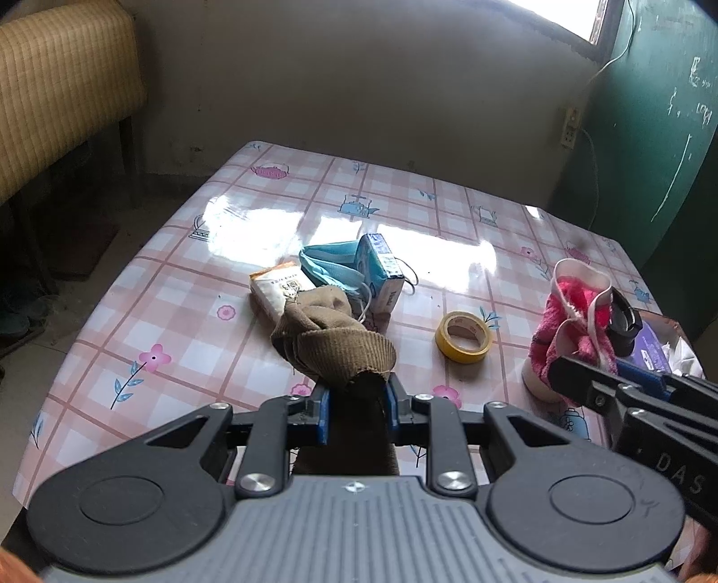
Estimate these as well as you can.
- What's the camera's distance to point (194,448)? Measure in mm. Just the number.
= 70
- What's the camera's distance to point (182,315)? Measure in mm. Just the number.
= 302
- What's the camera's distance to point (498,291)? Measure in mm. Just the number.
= 418
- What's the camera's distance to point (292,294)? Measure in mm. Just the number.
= 318
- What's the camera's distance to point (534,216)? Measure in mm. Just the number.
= 602
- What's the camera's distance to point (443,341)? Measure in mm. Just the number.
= 329
